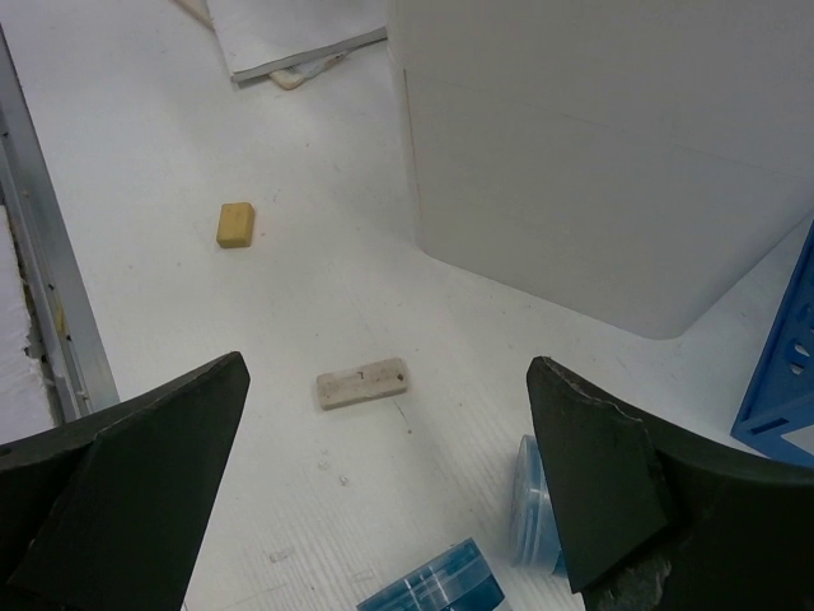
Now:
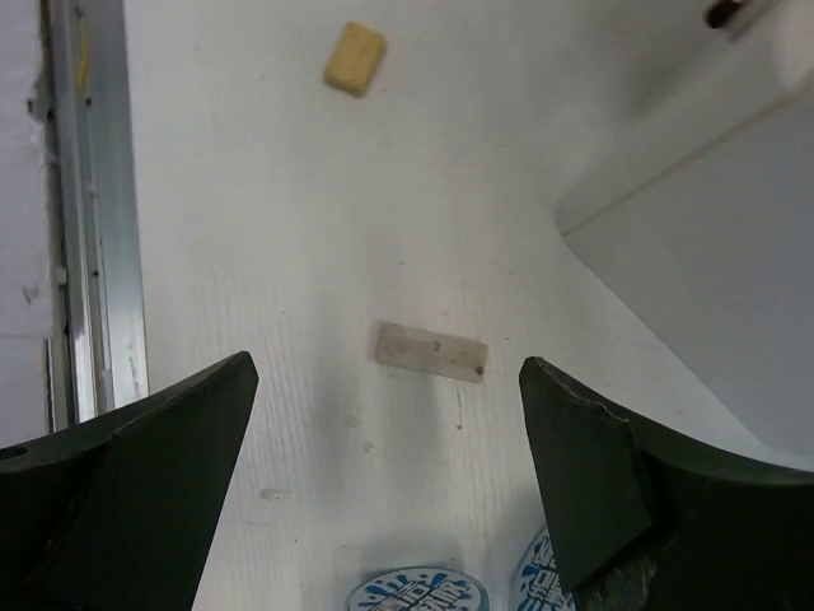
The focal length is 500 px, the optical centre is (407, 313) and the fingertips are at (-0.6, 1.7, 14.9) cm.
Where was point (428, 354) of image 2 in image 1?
[356, 383]
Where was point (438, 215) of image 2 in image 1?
[330, 291]
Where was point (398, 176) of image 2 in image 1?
[292, 280]
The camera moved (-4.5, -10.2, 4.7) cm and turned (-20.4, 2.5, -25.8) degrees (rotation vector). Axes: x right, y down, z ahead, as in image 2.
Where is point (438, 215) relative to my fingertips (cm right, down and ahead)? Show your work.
Match in image 1: (330, 291)
Lens distortion: small
Without the rotation = (330, 291) rotated by (20.4, -2.5, 25.8) degrees = (361, 66)
Parallax in y = 66 − 215 = -149 px
Pixels from centre = 66 − 313 = -247 px
Depth = (focal length × move down − pixels from centre × move ahead) / parallax = (500 × (-10.2) − (-247) × 4.7) / (-149) = (-5100 − (-1160.9)) / (-149) = -3939.1 / (-149) = 26.4 cm
Right of the camera = (x − centre x) × depth / focal length = (438 − 407) × 26.4 / 500 = 1.6 cm
Down from the camera = (y − centre y) × depth / focal length = (215 − 313) × 26.4 / 500 = -5.2 cm
From the fingertips = (right, down, depth) − fingertips = (1.6, -5.2, 26.4) − (-0.6, 1.7, 14.9) = (2.2, -6.9, 11.5) cm
Between the fingers? no
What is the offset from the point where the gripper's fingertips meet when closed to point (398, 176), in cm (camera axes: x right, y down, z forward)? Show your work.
Match in image 1: (292, 280)
Lens distortion: small
Without the rotation = (292, 280) rotated by (20.4, -2.5, 25.8) degrees = (327, 33)
Parallax in y = 33 − 176 = -143 px
Pixels from centre = 33 − 313 = -280 px
Depth = (focal length × move down − pixels from centre × move ahead) / parallax = (500 × (-10.2) − (-280) × 4.7) / (-143) = (-5100 − (-1316)) / (-143) = -3784 / (-143) = 26.5 cm
Right of the camera = (x − centre x) × depth / focal length = (398 − 407) × 26.5 / 500 = -0.5 cm
Down from the camera = (y − centre y) × depth / focal length = (176 − 313) × 26.5 / 500 = -7.3 cm
From the fingertips = (right, down, depth) − fingertips = (-0.5, -7.3, 26.5) − (-0.6, 1.7, 14.9) = (0.1, -9.0, 11.6) cm
Between the fingers? no
